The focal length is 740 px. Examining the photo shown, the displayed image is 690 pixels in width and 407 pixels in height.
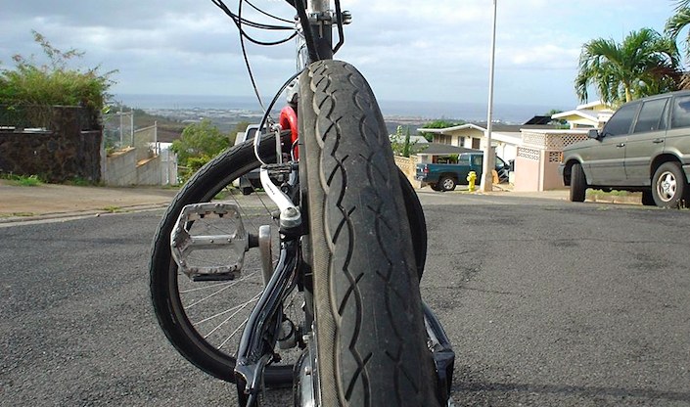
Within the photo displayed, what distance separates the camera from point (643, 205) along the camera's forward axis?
11664mm

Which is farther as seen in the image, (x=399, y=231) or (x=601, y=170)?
(x=601, y=170)

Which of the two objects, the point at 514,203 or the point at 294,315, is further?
the point at 514,203

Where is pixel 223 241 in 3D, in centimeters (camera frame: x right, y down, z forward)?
(-34, 11, 210)

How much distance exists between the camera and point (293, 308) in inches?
112

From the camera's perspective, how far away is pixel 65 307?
457 centimetres

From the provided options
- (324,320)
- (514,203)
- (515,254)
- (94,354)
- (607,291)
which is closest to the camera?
(324,320)

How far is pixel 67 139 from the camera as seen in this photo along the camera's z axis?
14859mm

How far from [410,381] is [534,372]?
231 centimetres

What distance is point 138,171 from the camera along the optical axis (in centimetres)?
1947

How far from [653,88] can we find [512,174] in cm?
1624

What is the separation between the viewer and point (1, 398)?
3.17 meters

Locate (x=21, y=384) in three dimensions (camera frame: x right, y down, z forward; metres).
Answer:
(-1.45, 0.81, 3.31)

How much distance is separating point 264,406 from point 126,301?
202 centimetres

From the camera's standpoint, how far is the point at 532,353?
376 cm

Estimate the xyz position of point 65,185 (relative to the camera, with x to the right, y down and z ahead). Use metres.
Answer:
(-5.37, -0.35, 14.23)

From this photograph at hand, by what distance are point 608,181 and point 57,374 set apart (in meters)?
10.5

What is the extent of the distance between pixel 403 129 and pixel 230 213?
58.8 metres

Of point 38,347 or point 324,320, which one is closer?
point 324,320

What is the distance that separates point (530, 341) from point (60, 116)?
13.0m

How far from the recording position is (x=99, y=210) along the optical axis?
10328 millimetres

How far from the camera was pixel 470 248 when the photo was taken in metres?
6.75

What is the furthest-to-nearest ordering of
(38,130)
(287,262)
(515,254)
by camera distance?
(38,130)
(515,254)
(287,262)
